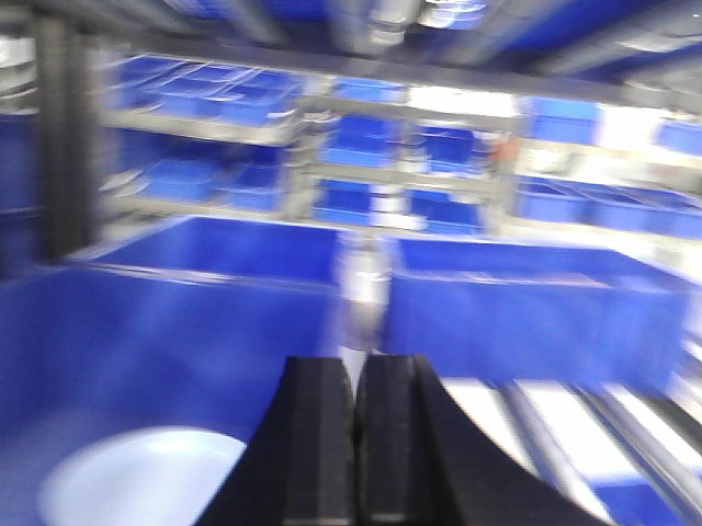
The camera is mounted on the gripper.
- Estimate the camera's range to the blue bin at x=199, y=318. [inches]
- 24.1 inches
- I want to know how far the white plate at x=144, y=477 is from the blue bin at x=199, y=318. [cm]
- 17.3 centimetres
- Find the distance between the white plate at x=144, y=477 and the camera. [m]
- 0.500 metres
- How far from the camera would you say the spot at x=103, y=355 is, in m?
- 0.618 metres
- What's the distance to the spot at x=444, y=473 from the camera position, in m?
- 0.076 metres
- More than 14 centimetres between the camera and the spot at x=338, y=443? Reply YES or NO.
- NO
